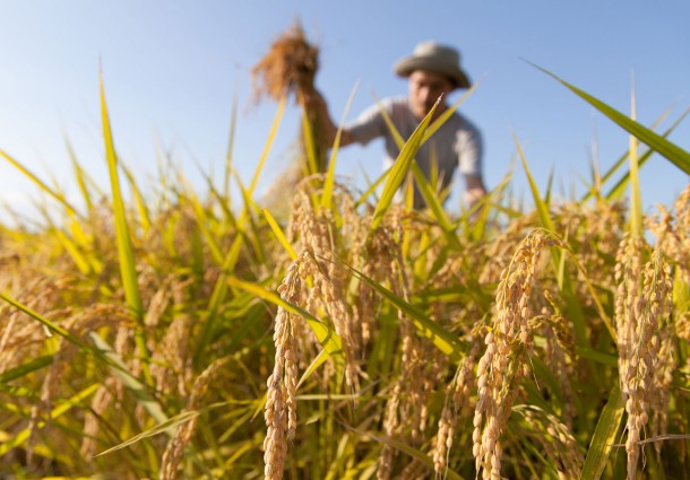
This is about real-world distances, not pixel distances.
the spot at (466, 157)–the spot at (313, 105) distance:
3.6 feet
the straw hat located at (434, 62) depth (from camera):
11.2 feet
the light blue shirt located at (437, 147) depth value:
11.3 feet
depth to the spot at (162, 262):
5.8 feet
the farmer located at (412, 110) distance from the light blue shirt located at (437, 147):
0.9 feet
